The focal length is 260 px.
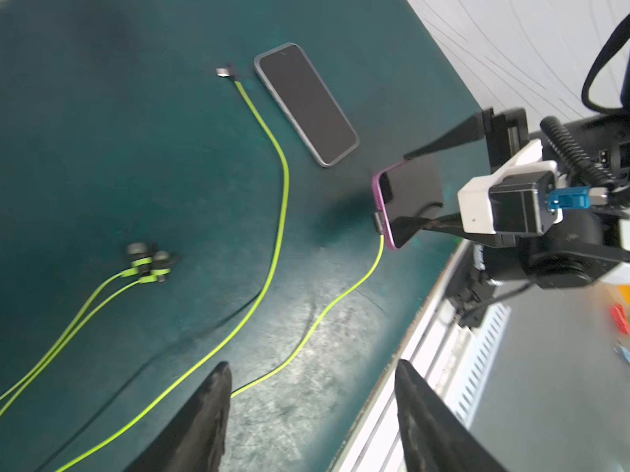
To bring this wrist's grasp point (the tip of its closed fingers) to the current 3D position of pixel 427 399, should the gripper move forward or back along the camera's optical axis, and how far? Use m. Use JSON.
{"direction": "back", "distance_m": 0.020}

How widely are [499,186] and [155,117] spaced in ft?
0.982

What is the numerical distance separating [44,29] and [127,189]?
0.153 m

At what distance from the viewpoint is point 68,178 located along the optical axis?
0.714 feet

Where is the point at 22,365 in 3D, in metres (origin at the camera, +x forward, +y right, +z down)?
(0.187, -0.207, 0.086)

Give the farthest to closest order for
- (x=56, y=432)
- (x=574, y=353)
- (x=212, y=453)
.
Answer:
(x=574, y=353), (x=56, y=432), (x=212, y=453)

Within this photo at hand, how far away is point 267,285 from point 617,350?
0.716 meters

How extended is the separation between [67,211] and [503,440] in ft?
1.801

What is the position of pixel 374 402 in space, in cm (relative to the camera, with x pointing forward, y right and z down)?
(29.6, 6.5, 17.1)

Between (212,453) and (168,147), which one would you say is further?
(168,147)

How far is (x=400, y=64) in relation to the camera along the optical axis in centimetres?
43.1

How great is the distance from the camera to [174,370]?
225 millimetres

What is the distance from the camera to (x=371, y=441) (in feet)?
0.938

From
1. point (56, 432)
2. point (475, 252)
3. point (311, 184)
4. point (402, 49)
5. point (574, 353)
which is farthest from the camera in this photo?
point (574, 353)

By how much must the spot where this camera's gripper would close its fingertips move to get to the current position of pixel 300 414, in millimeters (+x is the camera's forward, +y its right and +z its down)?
(165, -13, 114)

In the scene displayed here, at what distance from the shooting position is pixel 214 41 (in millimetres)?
297

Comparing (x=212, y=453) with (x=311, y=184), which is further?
(x=311, y=184)

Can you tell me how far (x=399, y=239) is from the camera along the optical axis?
0.260m

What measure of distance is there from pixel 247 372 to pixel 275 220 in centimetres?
14.2

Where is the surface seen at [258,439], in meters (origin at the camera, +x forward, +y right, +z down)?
(0.242, -0.050, 0.171)

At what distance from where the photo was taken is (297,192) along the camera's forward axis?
0.306 meters

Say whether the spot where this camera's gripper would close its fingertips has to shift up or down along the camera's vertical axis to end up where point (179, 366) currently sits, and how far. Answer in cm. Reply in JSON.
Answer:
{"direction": "down", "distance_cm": 5.6}

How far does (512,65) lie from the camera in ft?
1.609

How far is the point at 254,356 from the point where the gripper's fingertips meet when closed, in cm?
17.7

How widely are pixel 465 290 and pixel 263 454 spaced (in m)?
0.314

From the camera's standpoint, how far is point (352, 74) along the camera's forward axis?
1.246ft
